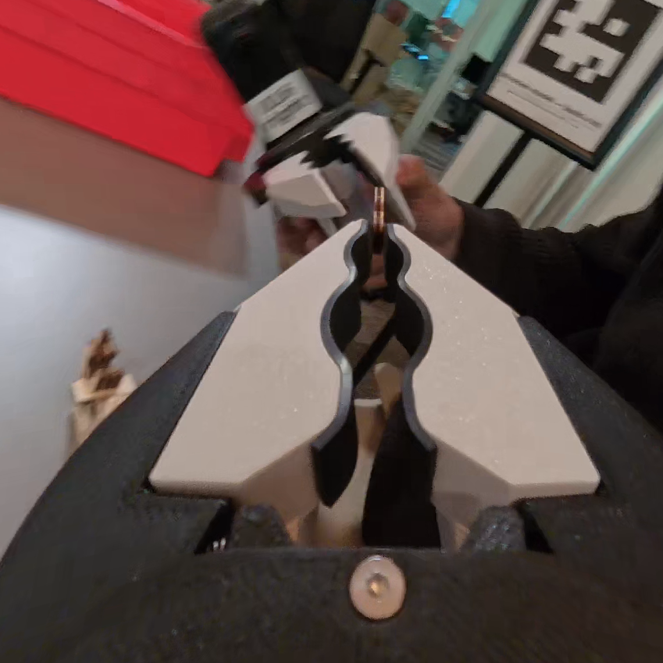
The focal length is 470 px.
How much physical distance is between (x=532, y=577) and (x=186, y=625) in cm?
3.6

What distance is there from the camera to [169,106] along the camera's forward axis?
36.6 centimetres

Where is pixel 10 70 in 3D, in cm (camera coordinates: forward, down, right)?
(33.9, -19.0, -22.6)

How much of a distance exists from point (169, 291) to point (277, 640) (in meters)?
0.26

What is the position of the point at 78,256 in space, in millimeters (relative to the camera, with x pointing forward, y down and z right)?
(276, -45, -138)

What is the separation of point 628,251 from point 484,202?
1.548 ft

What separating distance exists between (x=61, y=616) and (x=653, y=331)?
0.981ft

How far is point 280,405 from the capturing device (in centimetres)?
7.9

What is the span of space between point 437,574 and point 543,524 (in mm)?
17

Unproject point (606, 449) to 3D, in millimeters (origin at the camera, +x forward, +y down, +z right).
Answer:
(68, 17, 41)

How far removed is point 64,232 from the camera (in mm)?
284

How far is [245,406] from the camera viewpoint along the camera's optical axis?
80 mm

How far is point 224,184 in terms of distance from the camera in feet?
1.41

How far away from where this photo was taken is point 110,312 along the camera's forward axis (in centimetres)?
25.9

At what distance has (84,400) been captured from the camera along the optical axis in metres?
0.19

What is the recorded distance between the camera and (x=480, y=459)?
69mm

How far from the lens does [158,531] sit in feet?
0.22
